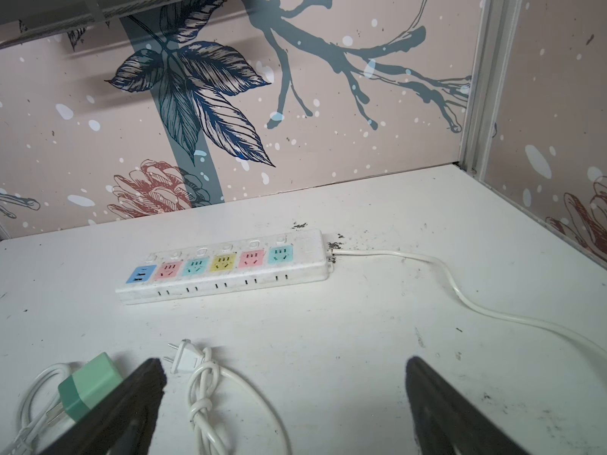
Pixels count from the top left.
Operator: To line up sideways with the green adapter, should the gripper move to the left or to the right?
(a) right
(b) left
Robot: b
Operator: Looking from the green adapter in the image, is the long power strip up or down?
(a) up
(b) down
Robot: a
Operator: Which way across the photo must the long power strip be dragged so that it reaches the green adapter? Pick right or left.
(a) right
(b) left
Robot: b
Operator: do the fingertips overshoot the long power strip when the gripper goes 0.5 m forward?
(a) Yes
(b) No
Robot: a
